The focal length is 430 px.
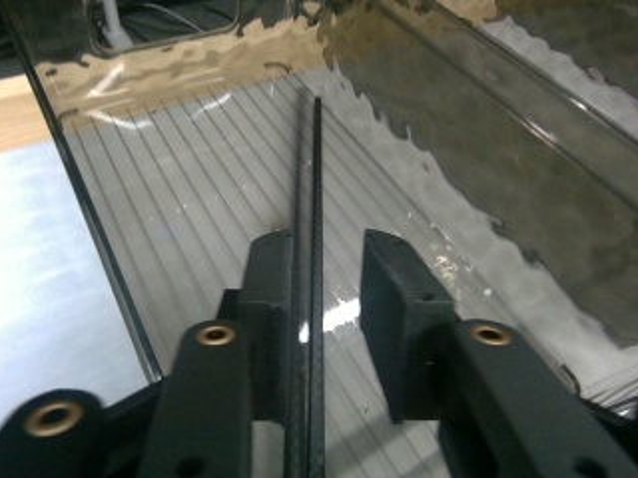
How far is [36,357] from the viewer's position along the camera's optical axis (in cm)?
15.8

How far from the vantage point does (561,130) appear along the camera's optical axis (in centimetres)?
18.4

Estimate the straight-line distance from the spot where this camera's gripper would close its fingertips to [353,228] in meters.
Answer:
0.107

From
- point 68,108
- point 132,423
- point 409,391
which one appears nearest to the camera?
point 132,423

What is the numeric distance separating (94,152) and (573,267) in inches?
9.05

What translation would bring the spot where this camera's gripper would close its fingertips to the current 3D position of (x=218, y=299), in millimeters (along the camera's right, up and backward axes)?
(-45, -19, -71)

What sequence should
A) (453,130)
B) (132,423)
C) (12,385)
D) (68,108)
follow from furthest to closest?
(68,108)
(453,130)
(12,385)
(132,423)

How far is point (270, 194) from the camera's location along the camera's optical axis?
0.732 feet

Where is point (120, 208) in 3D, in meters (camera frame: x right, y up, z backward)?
(-0.097, 0.015, -0.205)

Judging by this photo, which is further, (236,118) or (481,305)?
(236,118)

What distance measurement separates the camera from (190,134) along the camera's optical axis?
0.790ft

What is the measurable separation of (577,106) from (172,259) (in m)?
0.179

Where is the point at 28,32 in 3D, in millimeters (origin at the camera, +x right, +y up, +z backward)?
(-138, 98, -195)

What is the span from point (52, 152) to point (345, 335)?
0.579ft

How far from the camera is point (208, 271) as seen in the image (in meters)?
0.192

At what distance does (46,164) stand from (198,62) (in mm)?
105

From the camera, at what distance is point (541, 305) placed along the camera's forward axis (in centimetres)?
21.1

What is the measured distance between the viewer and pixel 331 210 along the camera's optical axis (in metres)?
0.223

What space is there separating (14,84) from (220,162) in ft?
0.480

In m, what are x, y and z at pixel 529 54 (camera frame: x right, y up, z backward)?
(0.162, 0.143, -0.346)

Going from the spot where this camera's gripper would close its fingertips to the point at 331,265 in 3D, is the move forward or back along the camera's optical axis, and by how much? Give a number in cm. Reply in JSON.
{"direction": "forward", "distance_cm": 9.0}

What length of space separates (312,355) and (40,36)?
19.8 centimetres

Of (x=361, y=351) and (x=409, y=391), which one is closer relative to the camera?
(x=409, y=391)

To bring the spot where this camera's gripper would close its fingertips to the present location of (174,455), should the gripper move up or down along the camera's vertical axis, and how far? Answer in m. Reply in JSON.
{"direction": "down", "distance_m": 0.016}

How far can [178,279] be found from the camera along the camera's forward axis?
0.616 feet

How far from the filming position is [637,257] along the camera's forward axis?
0.149 metres
